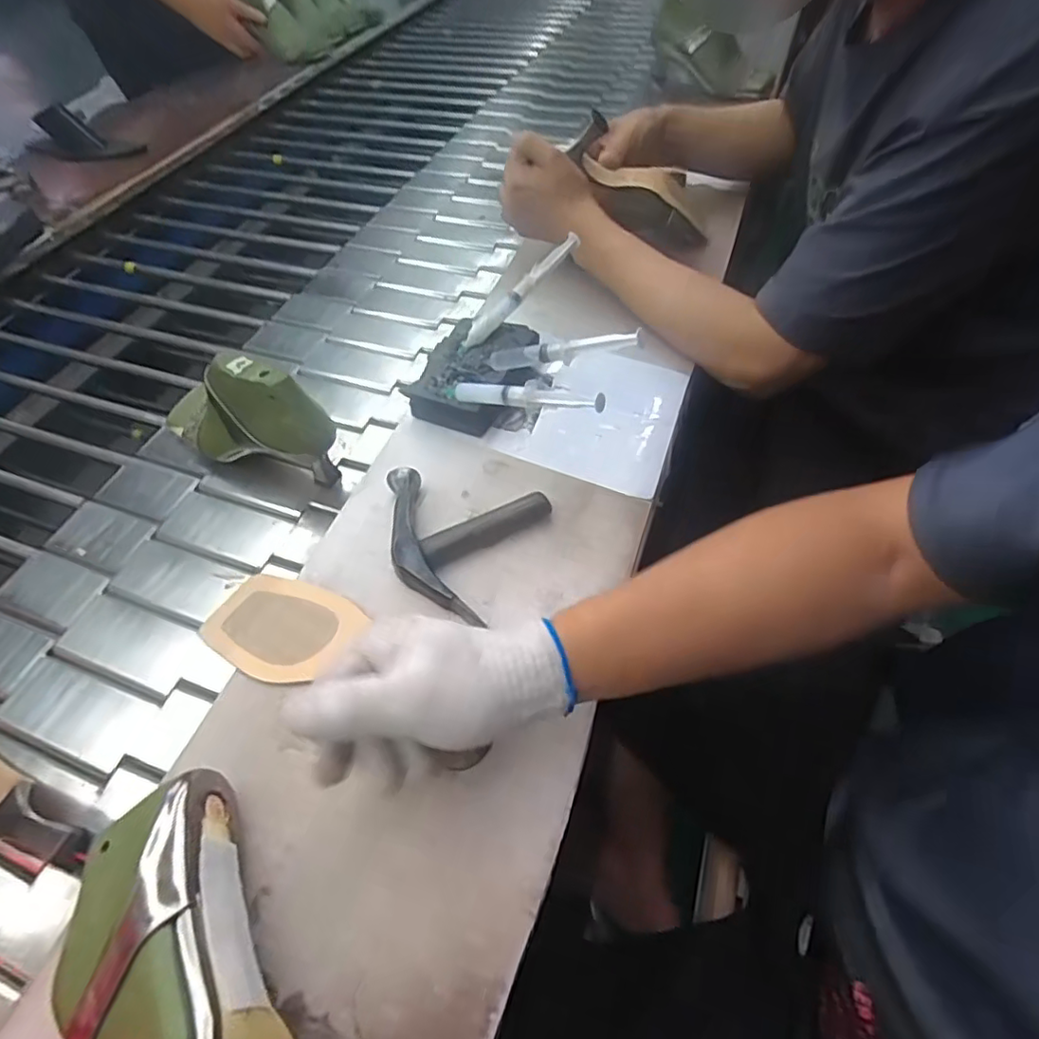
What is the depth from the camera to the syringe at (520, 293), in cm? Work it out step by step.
Edge pixels: (461, 348), (575, 234)
Actual size across the line of sight ≈ 16.0 cm
Apparent size = √((575 - 461)² + (348 - 234)²) = 161 px
Focal length ≈ 600 px
Distance = focal length · actual size / apparent size = 600 · 16.0 / 161 = 59.6 cm
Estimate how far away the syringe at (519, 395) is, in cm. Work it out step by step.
Edge pixels: (453, 393), (606, 401)
Actual size across the line of sight ≈ 13.0 cm
Apparent size = √((606 - 453)² + (401 - 393)²) = 153 px
Distance = focal length · actual size / apparent size = 600 · 13.0 / 153 = 51.0 cm
